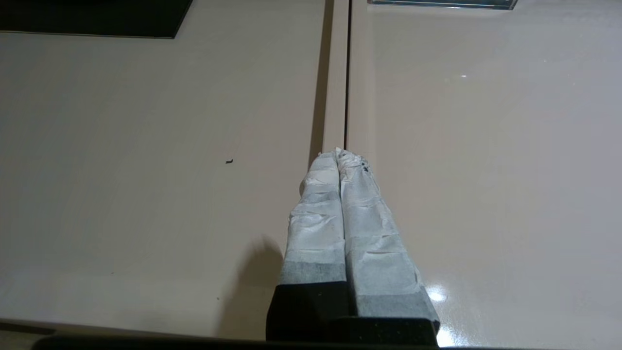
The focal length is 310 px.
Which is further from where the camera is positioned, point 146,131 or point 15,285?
point 146,131

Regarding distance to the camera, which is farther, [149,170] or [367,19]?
[367,19]

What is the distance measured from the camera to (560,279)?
20.2 cm

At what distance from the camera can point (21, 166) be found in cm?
25.3

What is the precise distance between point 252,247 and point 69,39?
0.308 meters

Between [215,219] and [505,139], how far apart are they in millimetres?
240

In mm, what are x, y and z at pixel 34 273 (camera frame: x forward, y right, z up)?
(211, -190, -67)

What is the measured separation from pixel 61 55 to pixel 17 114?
0.078m

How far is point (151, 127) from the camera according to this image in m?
0.270

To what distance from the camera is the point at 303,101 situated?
0.917 ft

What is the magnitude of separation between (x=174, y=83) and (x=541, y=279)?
13.10 inches

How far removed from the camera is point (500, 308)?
0.639 feet

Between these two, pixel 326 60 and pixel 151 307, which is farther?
pixel 326 60

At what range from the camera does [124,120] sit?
0.274 meters

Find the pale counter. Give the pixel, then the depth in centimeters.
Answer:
(146, 146), 26.1 centimeters

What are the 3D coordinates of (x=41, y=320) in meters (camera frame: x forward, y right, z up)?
(0.197, -0.173, -0.092)

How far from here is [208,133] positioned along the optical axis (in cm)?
26.5

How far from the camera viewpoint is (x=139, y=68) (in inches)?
11.97
